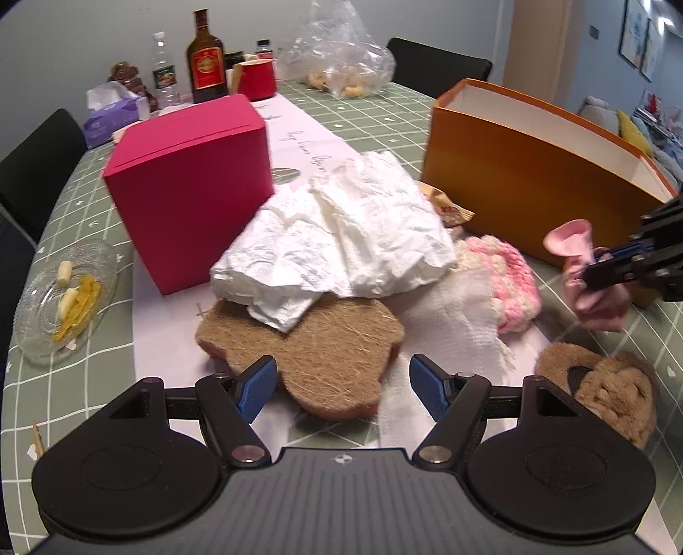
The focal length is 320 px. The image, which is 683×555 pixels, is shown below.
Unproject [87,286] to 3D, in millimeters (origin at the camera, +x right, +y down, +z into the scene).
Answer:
(-239, 1, 229)

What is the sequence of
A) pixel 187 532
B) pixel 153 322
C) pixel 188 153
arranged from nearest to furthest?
pixel 187 532, pixel 188 153, pixel 153 322

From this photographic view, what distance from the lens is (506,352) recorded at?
20.6cm

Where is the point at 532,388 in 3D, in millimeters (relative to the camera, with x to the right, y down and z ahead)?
(59, 32, 83)

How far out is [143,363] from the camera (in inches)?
7.81

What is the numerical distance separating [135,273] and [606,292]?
0.39m

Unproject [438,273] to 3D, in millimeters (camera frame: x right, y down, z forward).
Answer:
(59, -7, 189)

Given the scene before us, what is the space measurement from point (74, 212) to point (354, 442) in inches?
19.05

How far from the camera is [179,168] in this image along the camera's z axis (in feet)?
0.58

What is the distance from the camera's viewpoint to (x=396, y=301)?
201mm

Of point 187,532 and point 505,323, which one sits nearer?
point 187,532

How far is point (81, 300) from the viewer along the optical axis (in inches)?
8.69

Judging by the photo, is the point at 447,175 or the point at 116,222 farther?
the point at 116,222

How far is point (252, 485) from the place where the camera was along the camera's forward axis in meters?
0.05

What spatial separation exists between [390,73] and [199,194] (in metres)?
0.60

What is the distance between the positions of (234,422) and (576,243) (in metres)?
0.23

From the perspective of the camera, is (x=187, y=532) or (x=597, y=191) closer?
(x=187, y=532)

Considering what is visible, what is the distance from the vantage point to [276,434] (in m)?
0.17

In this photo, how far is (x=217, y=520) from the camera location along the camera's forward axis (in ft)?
0.13

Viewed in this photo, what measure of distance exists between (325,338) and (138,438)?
0.13 metres

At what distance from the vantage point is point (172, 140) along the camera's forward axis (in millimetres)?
180

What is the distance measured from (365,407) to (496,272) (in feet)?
0.46

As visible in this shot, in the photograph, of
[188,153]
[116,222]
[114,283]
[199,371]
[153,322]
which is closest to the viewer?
[188,153]
